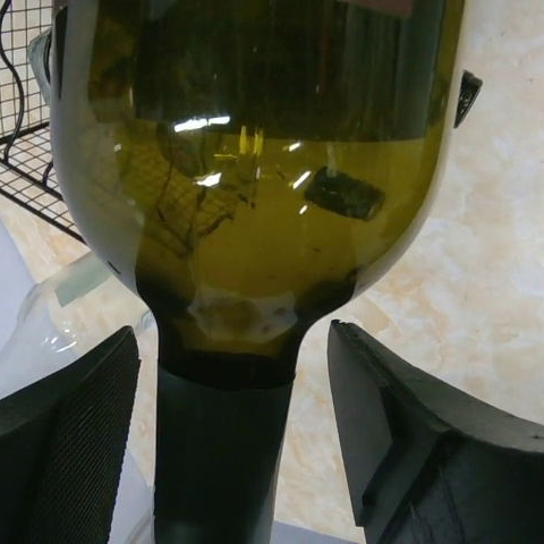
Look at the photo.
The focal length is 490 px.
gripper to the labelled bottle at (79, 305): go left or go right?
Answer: left
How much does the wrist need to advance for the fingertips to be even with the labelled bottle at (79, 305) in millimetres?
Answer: 152 millimeters
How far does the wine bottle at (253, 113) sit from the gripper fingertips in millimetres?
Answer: 87 millimeters
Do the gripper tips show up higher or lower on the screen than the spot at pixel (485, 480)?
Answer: higher
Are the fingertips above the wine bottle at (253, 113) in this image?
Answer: no
